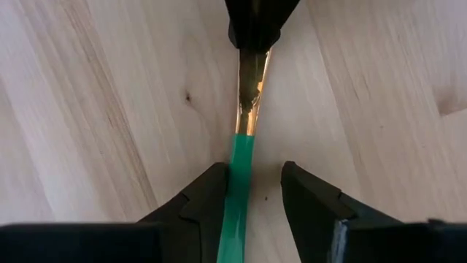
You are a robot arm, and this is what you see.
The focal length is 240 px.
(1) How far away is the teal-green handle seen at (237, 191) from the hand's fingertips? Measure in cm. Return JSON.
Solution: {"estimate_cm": 1.2}
